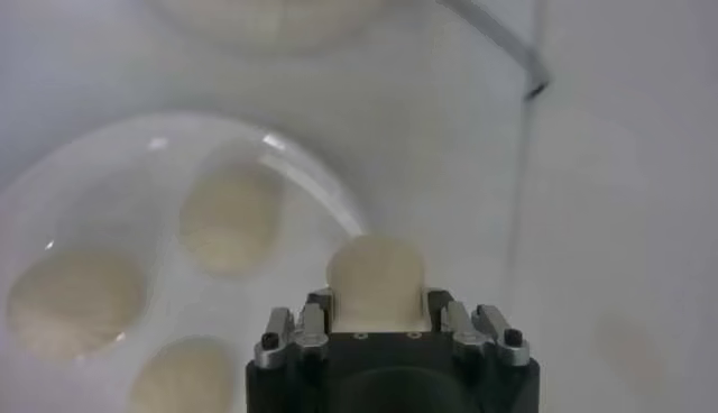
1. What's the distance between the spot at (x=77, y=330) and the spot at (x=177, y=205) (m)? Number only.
0.116
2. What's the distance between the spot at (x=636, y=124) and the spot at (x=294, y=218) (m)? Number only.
0.473
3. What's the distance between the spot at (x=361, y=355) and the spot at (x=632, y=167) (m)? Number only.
0.513
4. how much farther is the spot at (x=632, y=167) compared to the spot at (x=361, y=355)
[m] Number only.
0.345
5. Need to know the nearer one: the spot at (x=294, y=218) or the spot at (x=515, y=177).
spot at (x=294, y=218)
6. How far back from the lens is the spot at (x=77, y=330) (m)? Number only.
0.278
